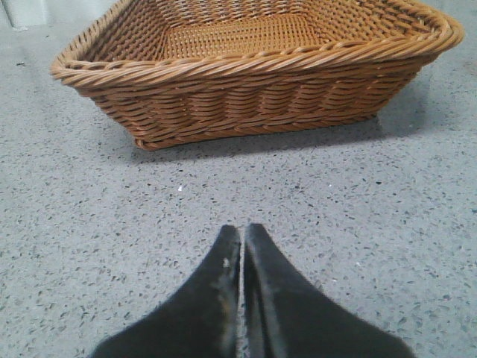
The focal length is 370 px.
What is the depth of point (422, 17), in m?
0.239
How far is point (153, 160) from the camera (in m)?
0.246
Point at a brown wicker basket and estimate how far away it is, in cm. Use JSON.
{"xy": [253, 81], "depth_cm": 20.7}
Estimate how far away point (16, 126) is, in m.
0.306
